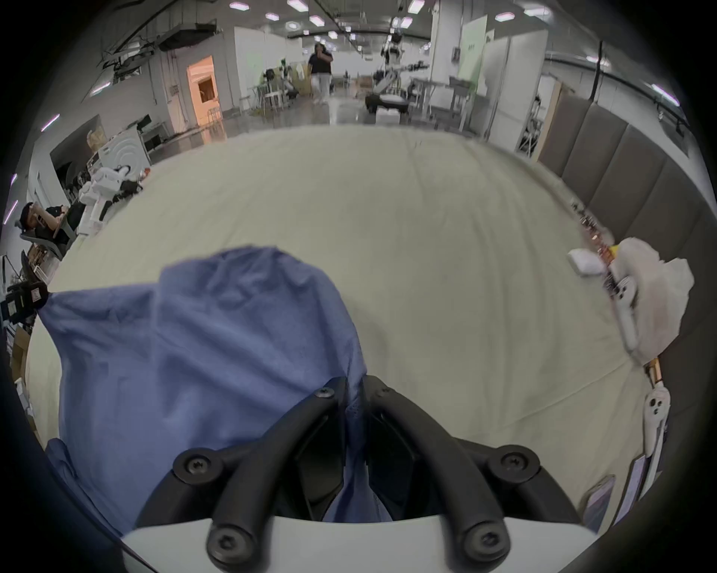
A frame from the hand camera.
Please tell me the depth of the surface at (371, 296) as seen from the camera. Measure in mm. I'd say 186 millimetres.
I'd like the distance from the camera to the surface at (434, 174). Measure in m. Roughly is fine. The camera is 0.34 metres from the surface at (434, 174).
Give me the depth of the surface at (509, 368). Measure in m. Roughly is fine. Close to 0.15 metres.
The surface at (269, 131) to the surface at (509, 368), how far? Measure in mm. roughly 832 millimetres
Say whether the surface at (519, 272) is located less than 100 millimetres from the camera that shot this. no
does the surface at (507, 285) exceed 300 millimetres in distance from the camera no
